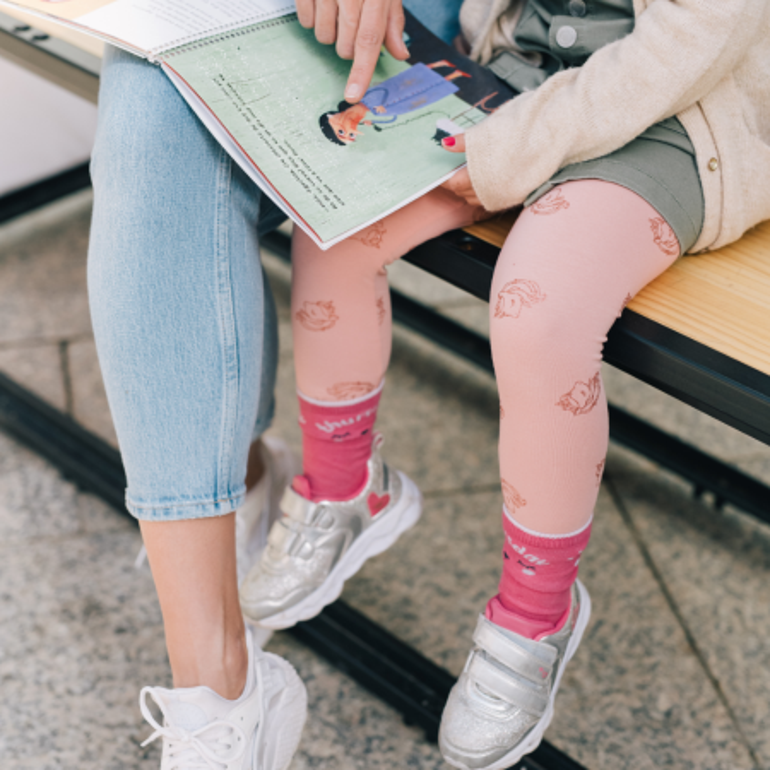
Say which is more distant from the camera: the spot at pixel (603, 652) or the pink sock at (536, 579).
spot at pixel (603, 652)
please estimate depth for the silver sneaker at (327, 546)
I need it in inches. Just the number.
39.8
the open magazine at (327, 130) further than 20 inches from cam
Yes
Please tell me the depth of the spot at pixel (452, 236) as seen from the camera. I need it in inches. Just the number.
36.1
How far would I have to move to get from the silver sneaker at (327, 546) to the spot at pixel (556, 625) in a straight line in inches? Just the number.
7.9
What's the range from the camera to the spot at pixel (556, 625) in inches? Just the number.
36.1
